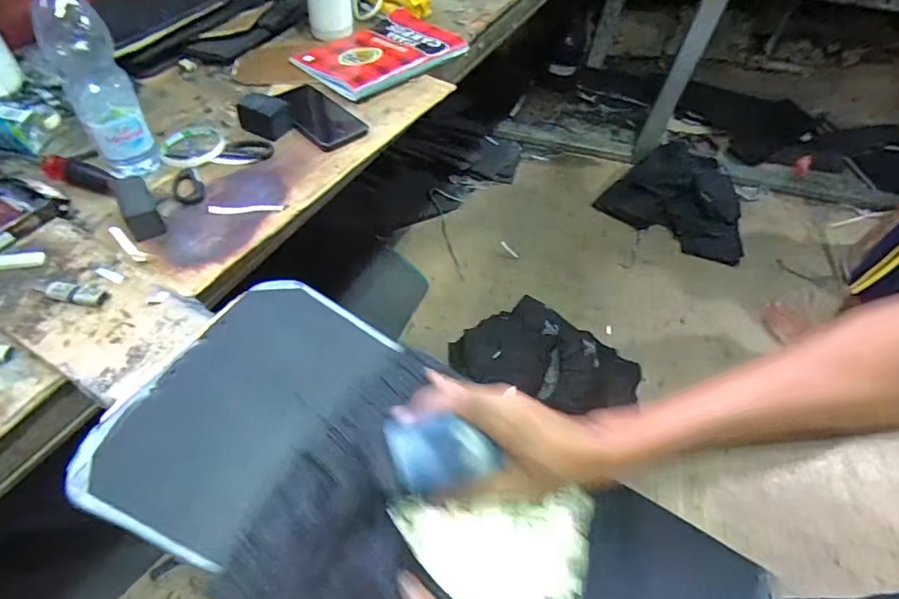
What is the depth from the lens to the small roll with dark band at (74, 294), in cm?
50.5
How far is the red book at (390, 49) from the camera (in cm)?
83.3
